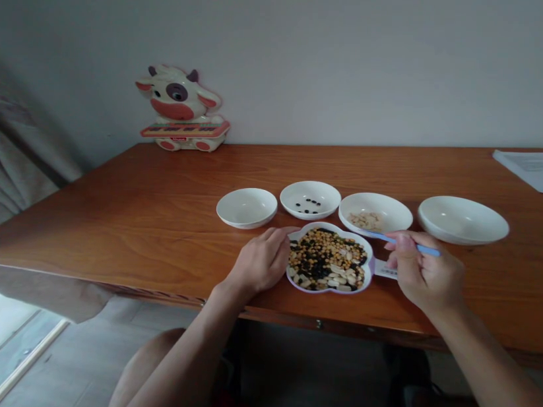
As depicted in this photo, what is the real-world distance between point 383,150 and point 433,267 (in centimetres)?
51.0

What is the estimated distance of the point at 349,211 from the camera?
0.42 metres

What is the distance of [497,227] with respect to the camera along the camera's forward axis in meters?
0.32

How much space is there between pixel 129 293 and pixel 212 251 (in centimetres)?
72.2

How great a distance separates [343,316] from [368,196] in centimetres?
25.2

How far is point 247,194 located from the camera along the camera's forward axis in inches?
16.96

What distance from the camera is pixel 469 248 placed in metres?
0.35

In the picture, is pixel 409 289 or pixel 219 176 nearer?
pixel 409 289

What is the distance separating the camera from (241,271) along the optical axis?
12.05 inches

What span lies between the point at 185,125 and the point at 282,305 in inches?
28.10

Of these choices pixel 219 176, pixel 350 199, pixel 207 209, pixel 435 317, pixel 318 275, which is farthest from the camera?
pixel 219 176

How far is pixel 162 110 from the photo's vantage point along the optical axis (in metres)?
0.61

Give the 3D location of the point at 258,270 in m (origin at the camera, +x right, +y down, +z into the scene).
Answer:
(-0.019, 0.122, 0.299)

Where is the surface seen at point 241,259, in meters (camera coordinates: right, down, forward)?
(-0.046, 0.113, 0.331)

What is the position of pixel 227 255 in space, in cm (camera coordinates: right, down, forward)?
(-7.9, 12.4, 38.4)

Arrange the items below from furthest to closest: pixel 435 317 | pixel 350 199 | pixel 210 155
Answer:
pixel 210 155
pixel 350 199
pixel 435 317

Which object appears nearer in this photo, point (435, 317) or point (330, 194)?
point (435, 317)

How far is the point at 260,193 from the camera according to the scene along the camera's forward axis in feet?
1.39

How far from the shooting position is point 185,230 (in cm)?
43.8

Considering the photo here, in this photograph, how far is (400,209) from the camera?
358mm

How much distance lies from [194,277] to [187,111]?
1.964 feet

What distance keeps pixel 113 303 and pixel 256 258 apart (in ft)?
2.99

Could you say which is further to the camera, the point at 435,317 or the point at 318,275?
the point at 318,275
